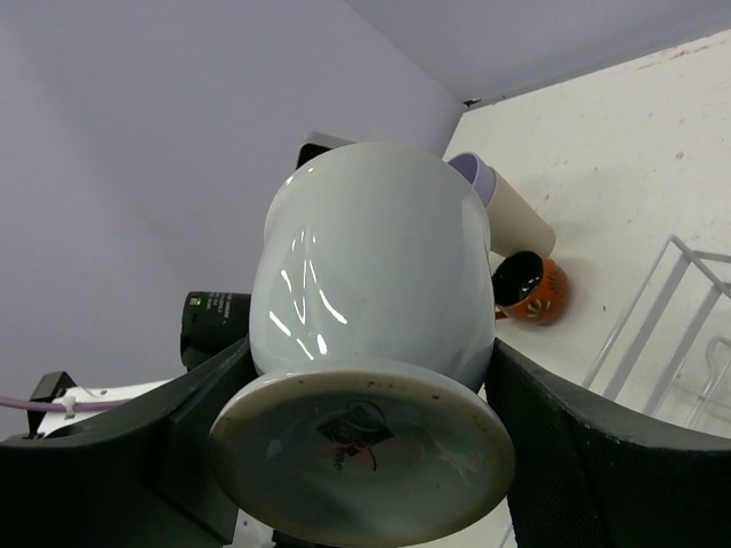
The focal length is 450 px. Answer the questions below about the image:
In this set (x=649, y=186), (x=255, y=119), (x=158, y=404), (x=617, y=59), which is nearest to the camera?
(x=158, y=404)

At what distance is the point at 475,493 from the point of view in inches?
4.14

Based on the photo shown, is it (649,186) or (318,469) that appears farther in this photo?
(649,186)

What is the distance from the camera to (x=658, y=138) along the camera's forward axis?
50.1cm

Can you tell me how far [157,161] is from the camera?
0.70 m

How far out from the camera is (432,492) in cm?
10.9

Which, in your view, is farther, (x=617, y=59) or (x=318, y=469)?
(x=617, y=59)

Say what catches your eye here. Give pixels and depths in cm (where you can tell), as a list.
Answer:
- cup [377, 285]: 11.0 cm
- orange-red mug [528, 285]
- tumbler [508, 211]: 50.7 cm

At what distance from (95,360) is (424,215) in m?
0.74

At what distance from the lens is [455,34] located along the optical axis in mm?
756

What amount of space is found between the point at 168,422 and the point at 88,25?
775 millimetres

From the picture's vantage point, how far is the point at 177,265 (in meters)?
0.73

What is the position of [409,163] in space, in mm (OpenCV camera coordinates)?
(11, -36, 139)

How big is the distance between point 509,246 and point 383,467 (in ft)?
1.54

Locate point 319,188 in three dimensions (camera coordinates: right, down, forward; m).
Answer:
(-0.016, -0.027, 0.133)

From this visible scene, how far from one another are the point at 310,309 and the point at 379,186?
0.04 meters

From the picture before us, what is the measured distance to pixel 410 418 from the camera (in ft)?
0.32

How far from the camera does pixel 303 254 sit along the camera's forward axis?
120mm
